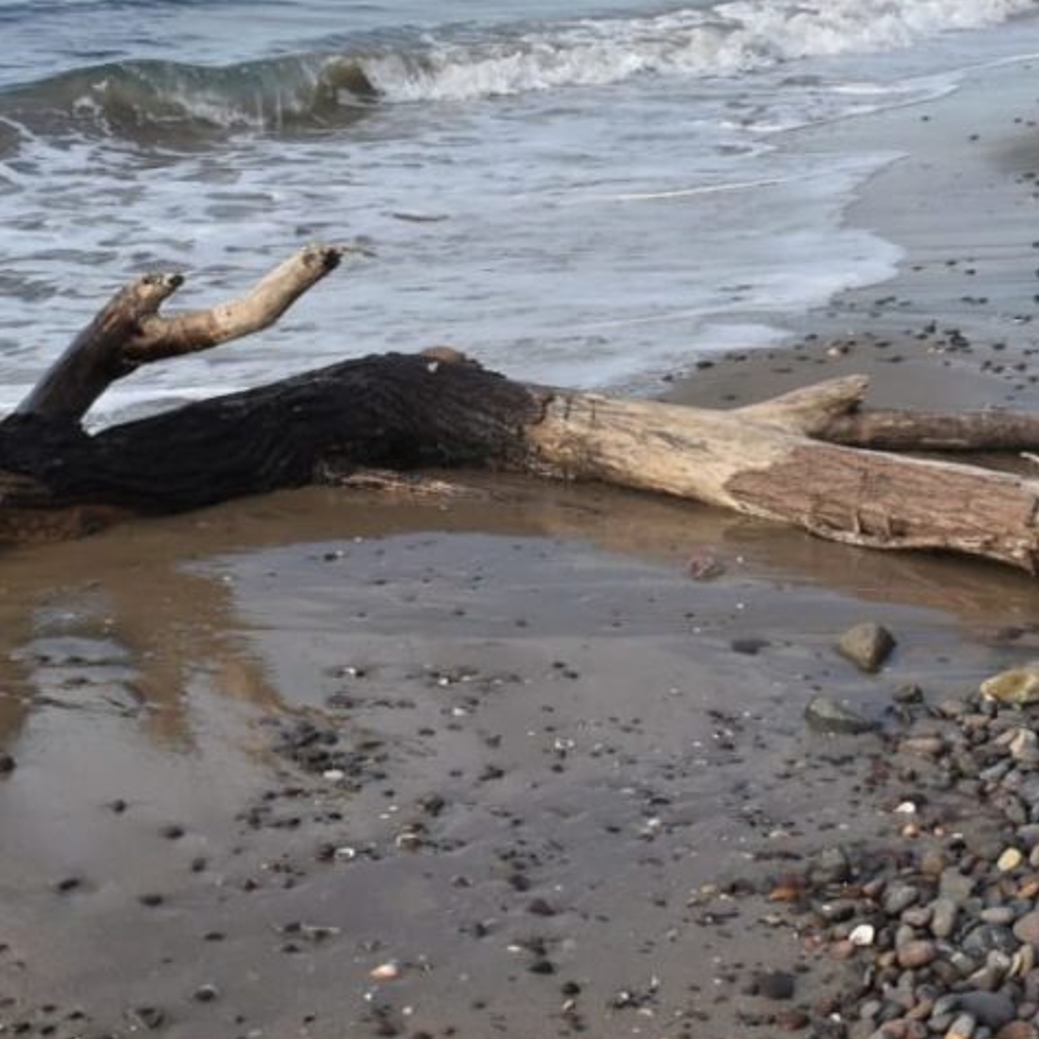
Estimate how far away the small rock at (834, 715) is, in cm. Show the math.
Endpoints: (804, 707), (872, 730)
Actual size ≈ 18.4 cm
Apparent size = √((872 − 804)² + (730 − 707)²) = 72 px
Focal length ≈ 1800 px
Distance = focal length × actual size ÷ apparent size = 1800 × 18.4 ÷ 72 = 460.0 cm
